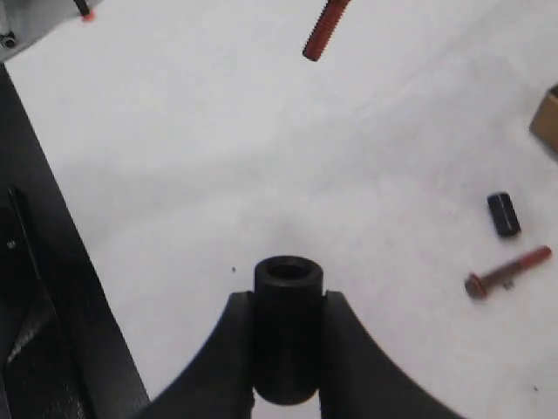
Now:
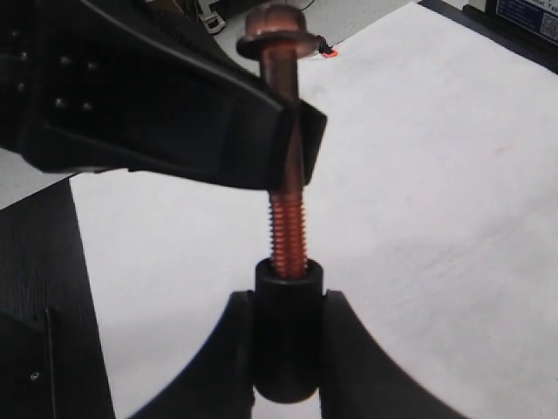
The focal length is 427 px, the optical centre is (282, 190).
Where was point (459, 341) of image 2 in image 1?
[385, 163]
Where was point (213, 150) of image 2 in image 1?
moved
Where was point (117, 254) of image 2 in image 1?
[68, 130]
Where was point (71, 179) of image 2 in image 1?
[5, 64]
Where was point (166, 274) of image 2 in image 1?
[121, 142]
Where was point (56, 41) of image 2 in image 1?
out of view
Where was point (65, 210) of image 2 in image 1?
[6, 95]
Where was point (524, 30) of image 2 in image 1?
out of view
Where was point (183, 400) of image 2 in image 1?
on the gripper
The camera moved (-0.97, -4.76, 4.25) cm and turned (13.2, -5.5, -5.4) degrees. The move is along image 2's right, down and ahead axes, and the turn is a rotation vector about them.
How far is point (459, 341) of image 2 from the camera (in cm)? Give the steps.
Match in image 1: (385, 163)
Lens distortion: small
Corrected for the turn = (385, 163) rotated by (-13.2, 5.5, 5.4) degrees = (429, 275)
Disparity in y = 275 - 341 = -66 px
Pixels from centre = 275 - 190 = 85 px
Depth = (focal length * move down - pixels from centre * move ahead) / disparity = (427 * (-4.76) - 85 * 4.25) / (-66) = (-2032.52 - 361.25) / (-66) = -2393.77 / (-66) = 36.3 cm
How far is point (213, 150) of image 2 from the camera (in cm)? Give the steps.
Match in image 1: it moved, so can't triangulate
Estimated depth ≈ 10.2 cm
